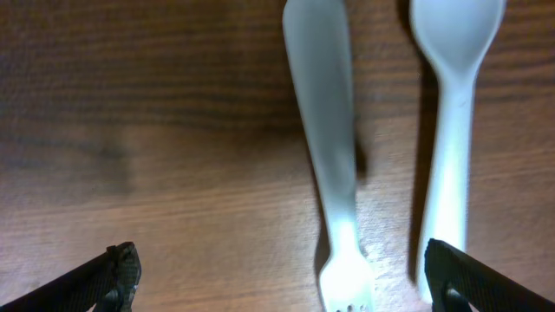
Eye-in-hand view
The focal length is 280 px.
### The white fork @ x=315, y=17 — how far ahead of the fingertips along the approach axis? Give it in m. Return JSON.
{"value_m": 0.040}

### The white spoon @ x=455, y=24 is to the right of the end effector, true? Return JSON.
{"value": true}

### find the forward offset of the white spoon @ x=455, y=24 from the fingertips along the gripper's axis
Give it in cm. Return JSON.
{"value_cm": 3.9}

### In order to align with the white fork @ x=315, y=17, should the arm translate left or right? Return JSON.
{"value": "right"}

